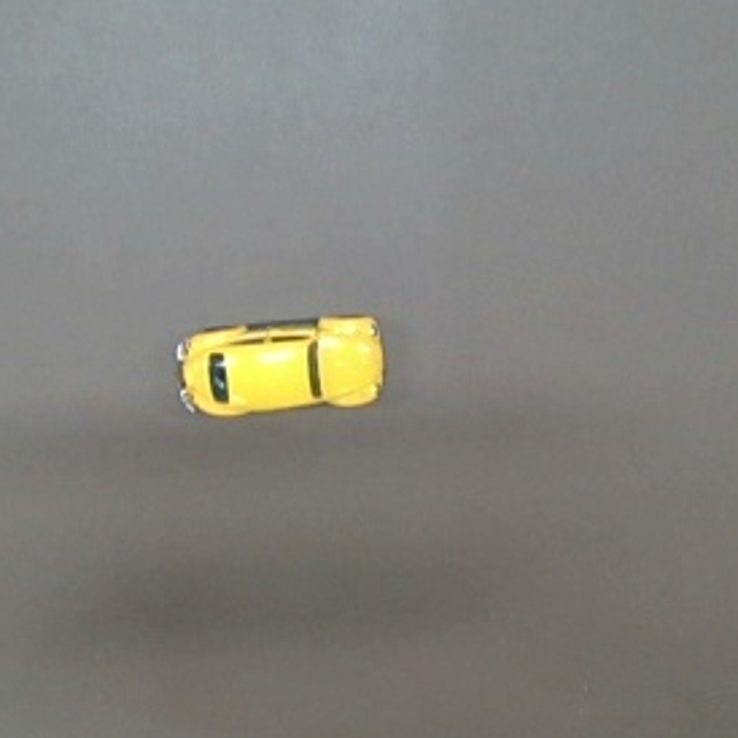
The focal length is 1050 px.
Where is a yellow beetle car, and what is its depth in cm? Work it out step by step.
Pixel: (284, 362)
Edge pixels: (180, 375), (384, 357)
Size in the image = √((384 - 180)² + (375 - 357)²) = 205 px
Physical size ≈ 10.7 cm
Distance from the camera = focal length · physical size / size in the image = 1050 · 10.7 / 205 = 54.8 cm
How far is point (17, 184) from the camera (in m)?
0.540
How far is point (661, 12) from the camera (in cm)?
52.4
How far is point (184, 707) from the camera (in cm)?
62.3
